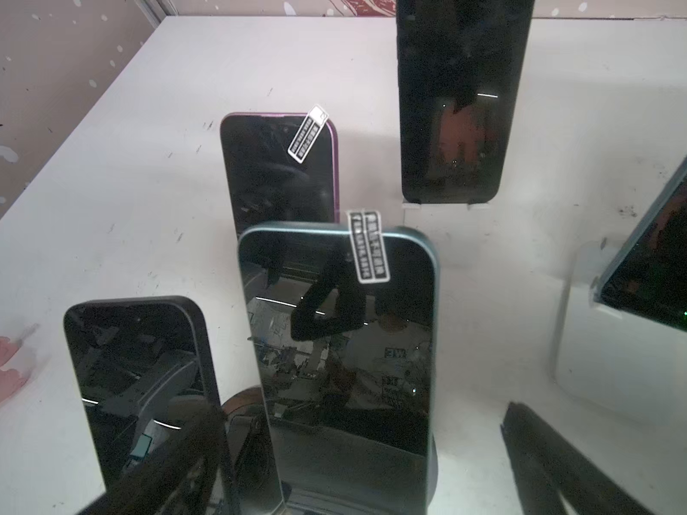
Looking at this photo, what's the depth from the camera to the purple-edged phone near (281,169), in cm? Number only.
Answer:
17.2
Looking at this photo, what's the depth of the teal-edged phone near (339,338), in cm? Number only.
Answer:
10.8
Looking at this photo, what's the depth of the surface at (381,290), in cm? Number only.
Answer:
9.3
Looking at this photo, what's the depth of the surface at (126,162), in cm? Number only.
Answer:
40.2
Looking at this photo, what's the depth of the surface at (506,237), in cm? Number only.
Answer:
24.2
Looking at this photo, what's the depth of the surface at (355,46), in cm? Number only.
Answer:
38.9
